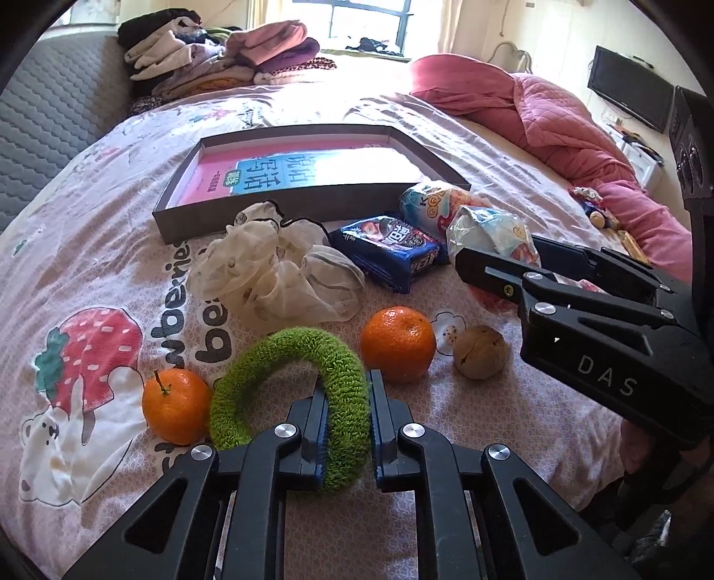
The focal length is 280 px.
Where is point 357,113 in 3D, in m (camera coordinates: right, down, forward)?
(0.011, -0.419, 0.496)

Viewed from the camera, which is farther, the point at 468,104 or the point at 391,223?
the point at 468,104

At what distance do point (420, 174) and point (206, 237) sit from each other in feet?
0.832

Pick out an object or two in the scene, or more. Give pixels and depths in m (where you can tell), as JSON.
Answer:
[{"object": "green fuzzy ring", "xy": [285, 383]}, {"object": "brown walnut", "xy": [480, 352], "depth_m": 0.138}, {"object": "bed", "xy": [469, 410], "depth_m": 0.134}]

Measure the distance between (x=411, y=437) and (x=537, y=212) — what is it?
14.73 inches

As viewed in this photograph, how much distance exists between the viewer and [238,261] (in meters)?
0.125

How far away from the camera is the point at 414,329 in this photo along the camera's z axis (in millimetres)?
133

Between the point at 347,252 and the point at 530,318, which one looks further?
the point at 347,252

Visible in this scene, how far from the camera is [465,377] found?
0.481ft

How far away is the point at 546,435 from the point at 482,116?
3.022ft

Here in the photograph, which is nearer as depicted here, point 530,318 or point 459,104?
point 530,318

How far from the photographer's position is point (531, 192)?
1.093 ft

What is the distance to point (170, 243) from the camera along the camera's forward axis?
0.197 meters

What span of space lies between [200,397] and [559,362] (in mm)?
144

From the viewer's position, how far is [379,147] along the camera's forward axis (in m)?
0.362

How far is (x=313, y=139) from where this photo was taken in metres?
0.359

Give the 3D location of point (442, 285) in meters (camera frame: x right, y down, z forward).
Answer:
(0.063, -0.014, 0.186)

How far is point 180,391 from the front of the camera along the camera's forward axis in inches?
4.12
